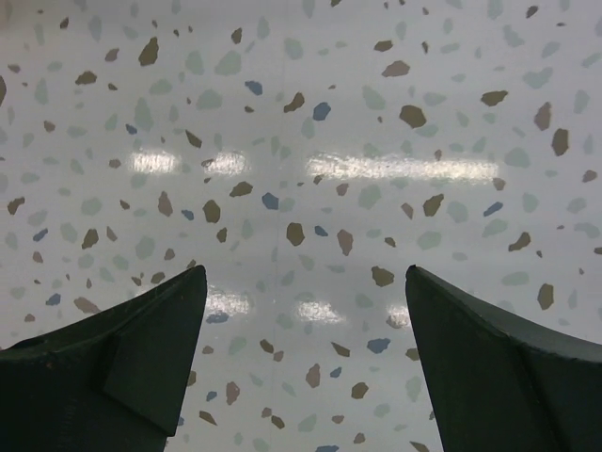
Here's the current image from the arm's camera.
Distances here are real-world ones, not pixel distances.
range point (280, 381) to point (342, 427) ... 6.5 centimetres
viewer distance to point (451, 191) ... 28.7 centimetres
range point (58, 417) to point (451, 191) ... 28.0 centimetres
